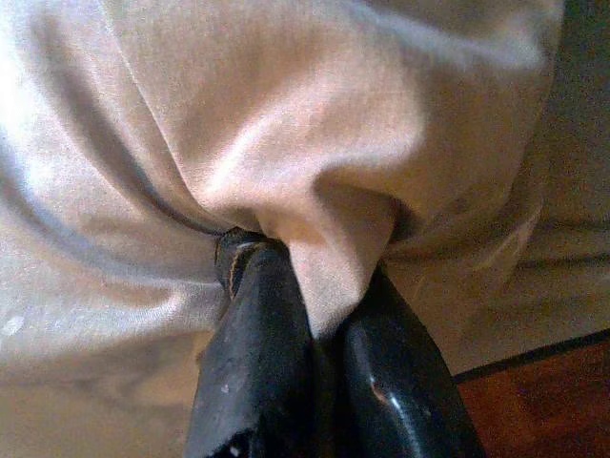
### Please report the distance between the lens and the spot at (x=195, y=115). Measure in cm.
6.4 cm

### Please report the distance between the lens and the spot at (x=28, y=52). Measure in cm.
7.8 cm

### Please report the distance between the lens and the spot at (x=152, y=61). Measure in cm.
6.1 cm

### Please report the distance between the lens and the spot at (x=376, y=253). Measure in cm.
6.4 cm

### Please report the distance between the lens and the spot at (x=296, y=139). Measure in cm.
6.0 cm

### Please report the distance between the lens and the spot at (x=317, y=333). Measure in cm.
6.2 cm

